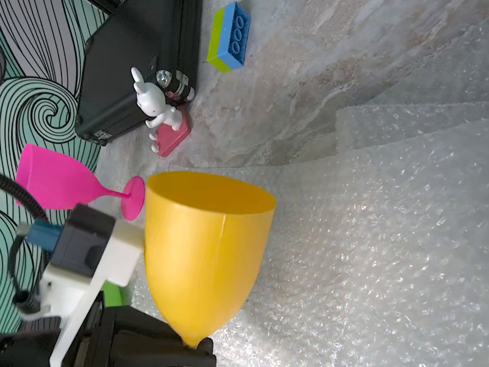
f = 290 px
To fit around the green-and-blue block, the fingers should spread 4.7 cm.
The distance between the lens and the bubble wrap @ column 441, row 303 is 20.3 cm.
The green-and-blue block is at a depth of 36.6 cm.
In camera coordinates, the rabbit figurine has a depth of 39.2 cm.
